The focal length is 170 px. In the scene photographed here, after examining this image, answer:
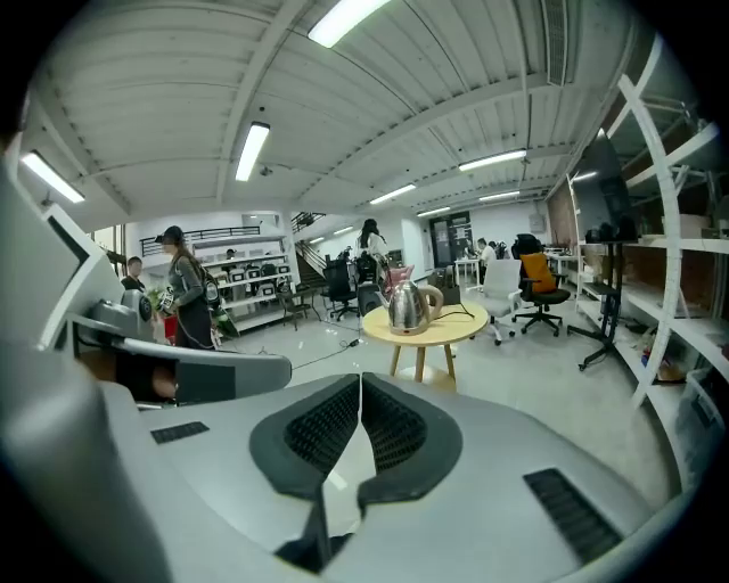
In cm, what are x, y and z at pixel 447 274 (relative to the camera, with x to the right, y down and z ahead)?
(46.5, -7.2, 87.4)

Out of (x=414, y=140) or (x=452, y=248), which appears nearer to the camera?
(x=414, y=140)

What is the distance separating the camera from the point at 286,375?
110 mm

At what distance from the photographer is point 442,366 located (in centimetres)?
144.9

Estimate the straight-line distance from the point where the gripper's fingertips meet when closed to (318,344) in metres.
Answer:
2.372

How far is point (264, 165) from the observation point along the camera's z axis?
2.307 metres

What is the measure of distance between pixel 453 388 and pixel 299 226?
6.780 meters

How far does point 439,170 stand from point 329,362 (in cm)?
438.5

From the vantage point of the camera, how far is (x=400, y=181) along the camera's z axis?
3843 millimetres

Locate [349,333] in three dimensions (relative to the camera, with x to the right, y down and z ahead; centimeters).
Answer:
(-18.4, 68.0, 255.0)

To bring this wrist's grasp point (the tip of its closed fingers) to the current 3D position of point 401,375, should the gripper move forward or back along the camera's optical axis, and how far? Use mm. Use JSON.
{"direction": "forward", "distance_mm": 921}

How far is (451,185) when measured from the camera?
405.9cm

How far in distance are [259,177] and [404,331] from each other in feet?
11.951

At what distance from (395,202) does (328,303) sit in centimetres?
377.1

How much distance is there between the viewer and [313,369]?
170.7cm

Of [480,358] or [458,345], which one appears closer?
[480,358]

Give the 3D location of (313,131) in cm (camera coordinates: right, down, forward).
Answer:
(-64.8, -214.5, 182.0)

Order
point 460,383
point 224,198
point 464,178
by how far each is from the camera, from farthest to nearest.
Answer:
point 464,178
point 224,198
point 460,383

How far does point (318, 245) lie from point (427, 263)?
13.451 ft

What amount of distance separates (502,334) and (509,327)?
0.605 ft

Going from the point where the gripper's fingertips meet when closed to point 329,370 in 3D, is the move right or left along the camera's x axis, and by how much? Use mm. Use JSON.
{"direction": "left", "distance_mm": 318}

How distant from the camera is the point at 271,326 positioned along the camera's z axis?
3286 mm

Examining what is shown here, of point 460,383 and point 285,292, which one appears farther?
point 285,292

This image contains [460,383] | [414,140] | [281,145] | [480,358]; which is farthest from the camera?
[414,140]

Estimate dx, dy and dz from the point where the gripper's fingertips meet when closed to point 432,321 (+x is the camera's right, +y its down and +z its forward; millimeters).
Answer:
(309, 89, 587)

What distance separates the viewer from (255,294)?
3.411m

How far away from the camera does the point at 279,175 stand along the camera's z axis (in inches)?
109.29
